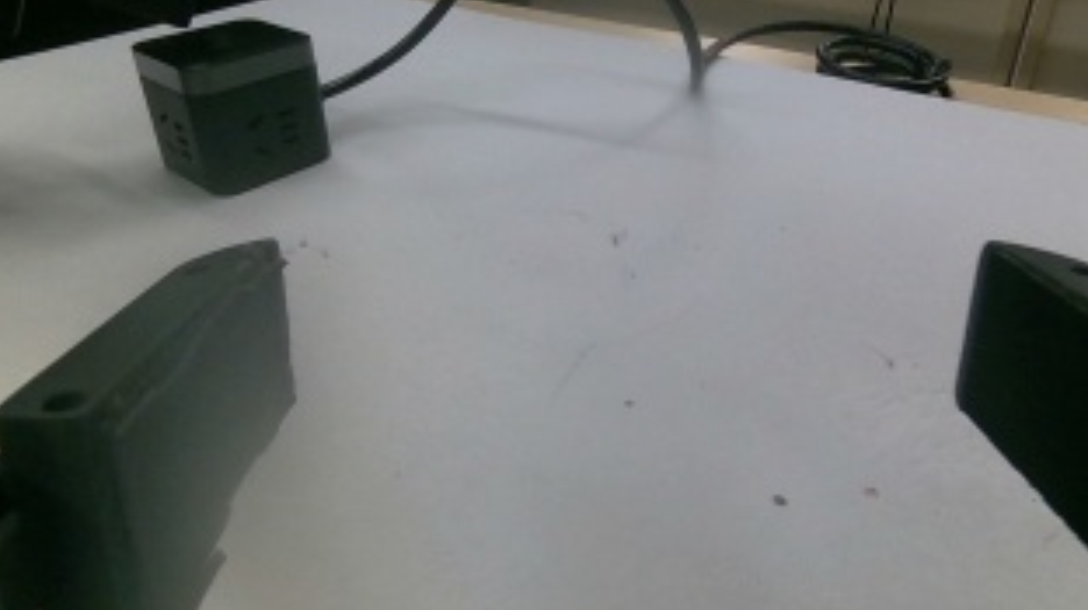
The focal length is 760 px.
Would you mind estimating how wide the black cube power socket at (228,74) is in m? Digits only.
0.070

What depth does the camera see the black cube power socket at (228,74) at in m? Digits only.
0.299

